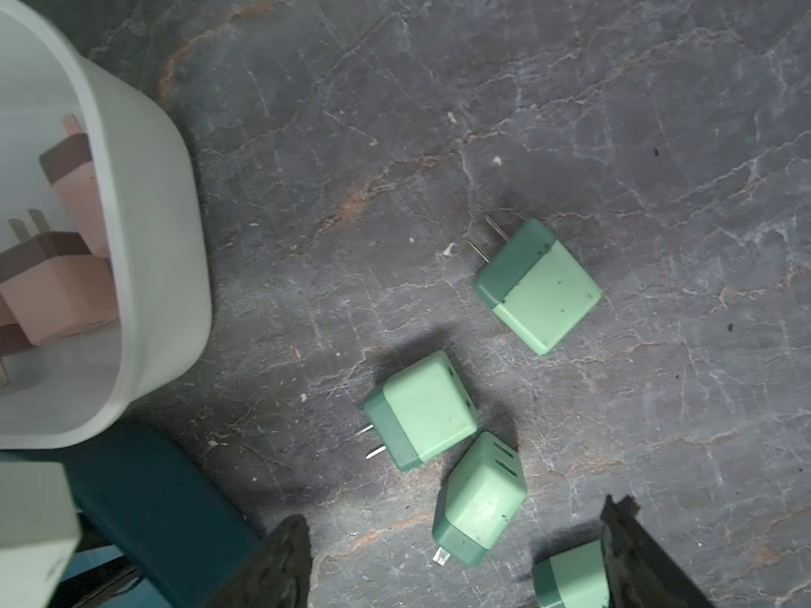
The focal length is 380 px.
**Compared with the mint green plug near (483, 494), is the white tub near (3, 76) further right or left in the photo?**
left

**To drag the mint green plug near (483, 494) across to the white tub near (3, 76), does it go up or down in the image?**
up

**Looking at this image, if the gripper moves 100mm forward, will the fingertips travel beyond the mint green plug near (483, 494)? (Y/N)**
Y

